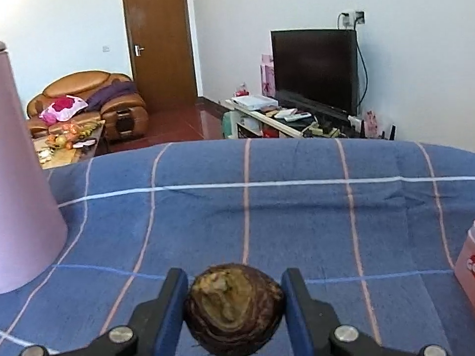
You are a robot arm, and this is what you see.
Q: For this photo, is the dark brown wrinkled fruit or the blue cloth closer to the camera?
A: the dark brown wrinkled fruit
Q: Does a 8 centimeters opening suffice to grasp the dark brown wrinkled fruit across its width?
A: yes
